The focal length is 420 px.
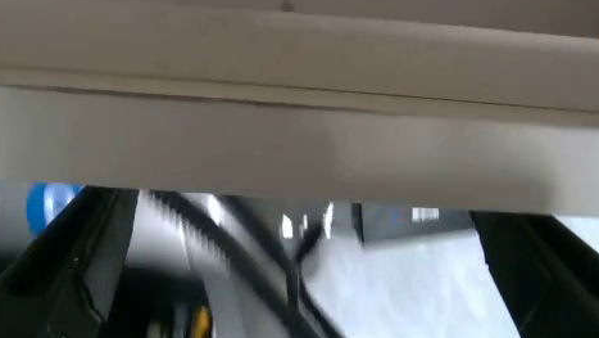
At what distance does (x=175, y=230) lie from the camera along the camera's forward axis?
14.84 inches

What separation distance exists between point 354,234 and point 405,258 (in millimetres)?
98

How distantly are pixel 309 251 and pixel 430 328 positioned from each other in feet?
0.867

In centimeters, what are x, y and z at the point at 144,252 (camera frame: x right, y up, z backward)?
(-14.6, -7.8, -38.0)

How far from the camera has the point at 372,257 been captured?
65.8 centimetres

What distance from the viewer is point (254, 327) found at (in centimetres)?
42.7

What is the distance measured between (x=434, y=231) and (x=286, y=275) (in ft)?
0.969

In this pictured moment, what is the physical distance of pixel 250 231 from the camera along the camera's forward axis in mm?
407

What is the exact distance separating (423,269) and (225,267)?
394mm

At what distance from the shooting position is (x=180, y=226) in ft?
1.235

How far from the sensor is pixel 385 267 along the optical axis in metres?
0.665

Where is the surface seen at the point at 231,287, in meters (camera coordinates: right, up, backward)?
(-0.068, -0.116, -0.405)

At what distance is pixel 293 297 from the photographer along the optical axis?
43.3 cm

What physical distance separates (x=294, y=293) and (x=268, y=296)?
3.4 centimetres

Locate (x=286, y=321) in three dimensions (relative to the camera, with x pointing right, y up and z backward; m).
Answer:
(-0.014, -0.160, -0.432)

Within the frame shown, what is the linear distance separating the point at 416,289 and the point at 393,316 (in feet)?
0.197

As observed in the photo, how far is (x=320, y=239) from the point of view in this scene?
2.069 feet

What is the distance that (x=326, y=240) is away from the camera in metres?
0.634
